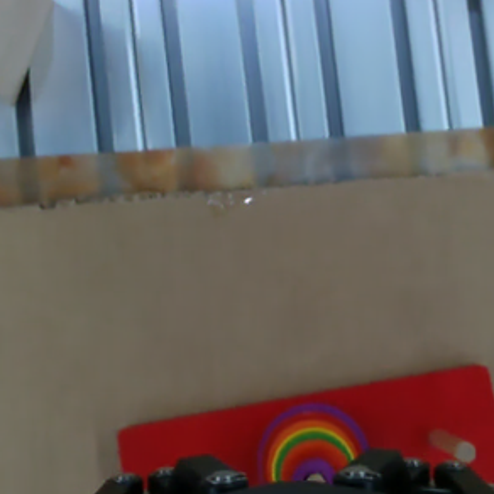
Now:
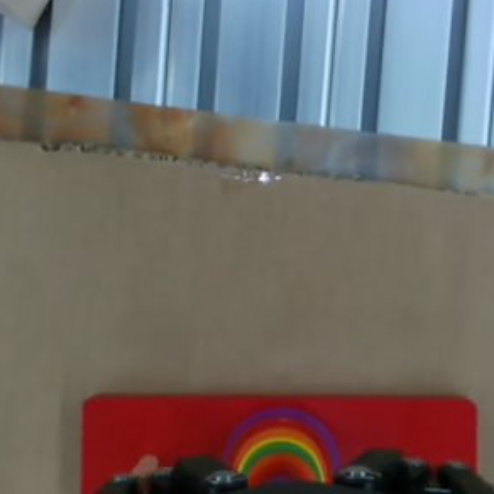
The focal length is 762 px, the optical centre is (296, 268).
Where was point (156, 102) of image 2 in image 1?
[138, 148]
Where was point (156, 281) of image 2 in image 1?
[165, 310]
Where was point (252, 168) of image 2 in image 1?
[236, 189]
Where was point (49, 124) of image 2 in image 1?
[44, 185]
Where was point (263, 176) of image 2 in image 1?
[247, 195]
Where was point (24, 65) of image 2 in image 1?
[12, 139]
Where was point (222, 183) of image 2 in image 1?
[211, 209]
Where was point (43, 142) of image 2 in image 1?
[40, 203]
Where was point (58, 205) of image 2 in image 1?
[63, 257]
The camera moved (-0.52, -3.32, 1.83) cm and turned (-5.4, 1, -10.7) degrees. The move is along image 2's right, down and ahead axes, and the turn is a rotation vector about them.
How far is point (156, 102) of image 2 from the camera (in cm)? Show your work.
In image 1: (138, 148)
Lens distortion: small
Corrected for the turn = (138, 148) rotated by (5.4, -1, 10.7) degrees = (153, 43)
Parallax in y = 43 - 102 = -59 px
Pixels from centre = 43 - 268 = -225 px
Depth = (focal length * move down - pixels from centre * move ahead) / parallax = (762 * (-3.32) - (-225) * 1.83) / (-59) = (-2529.84 - (-411.75)) / (-59) = -2118.09 / (-59) = 35.9 cm
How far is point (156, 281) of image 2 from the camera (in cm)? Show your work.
In image 1: (165, 310)
Lens distortion: small
Corrected for the turn = (165, 310) rotated by (5.4, -1, 10.7) degrees = (152, 212)
Parallax in y = 212 - 281 = -69 px
Pixels from centre = 212 - 268 = -56 px
Depth = (focal length * move down - pixels from centre * move ahead) / parallax = (762 * (-3.32) - (-56) * 1.83) / (-69) = (-2529.84 - (-102.48)) / (-69) = -2427.36 / (-69) = 35.2 cm
